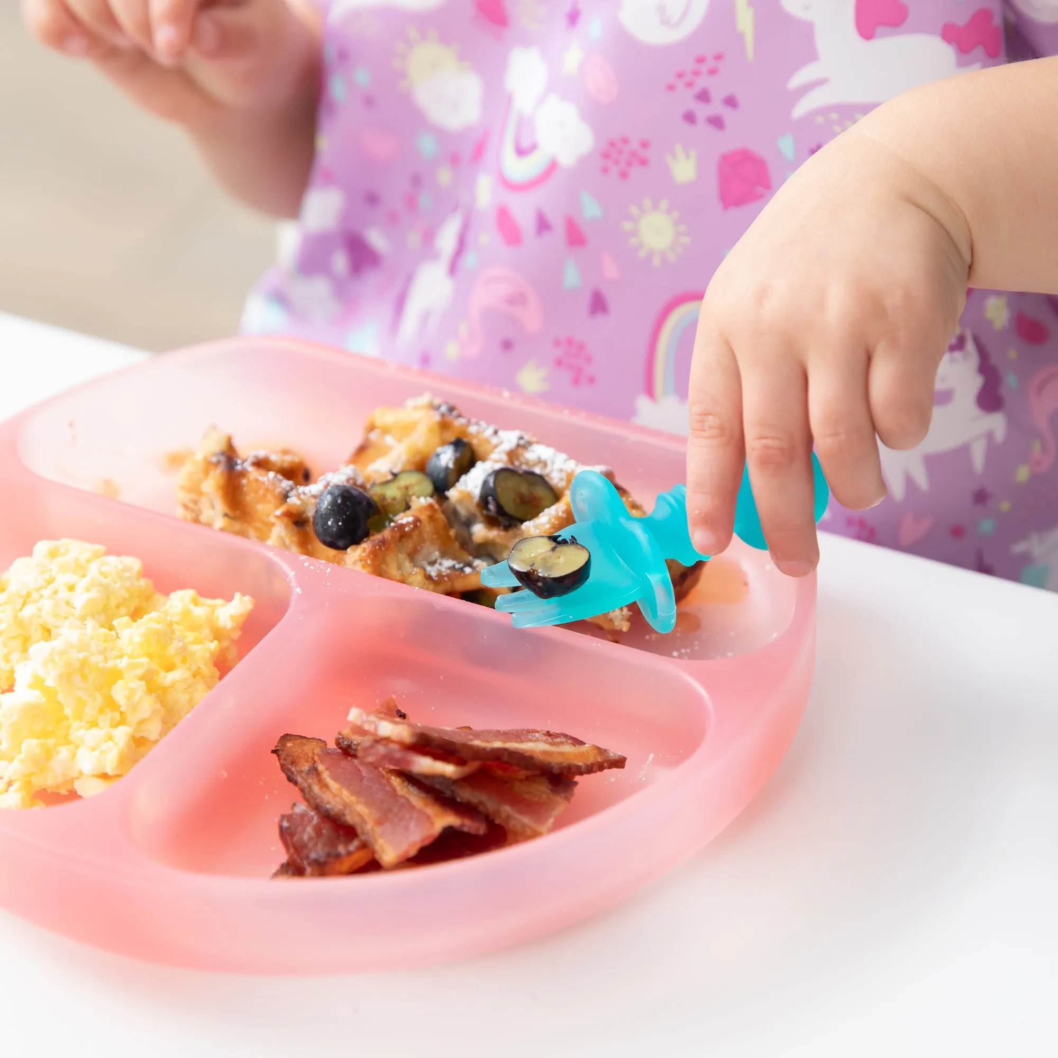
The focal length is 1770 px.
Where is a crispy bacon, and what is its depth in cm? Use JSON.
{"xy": [495, 745], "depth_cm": 32.7}
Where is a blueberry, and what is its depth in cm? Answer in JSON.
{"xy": [549, 565], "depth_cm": 36.2}
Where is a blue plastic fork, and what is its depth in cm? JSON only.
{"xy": [627, 553], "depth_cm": 37.0}
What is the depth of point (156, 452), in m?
0.458
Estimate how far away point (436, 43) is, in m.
0.545
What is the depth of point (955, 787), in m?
0.361
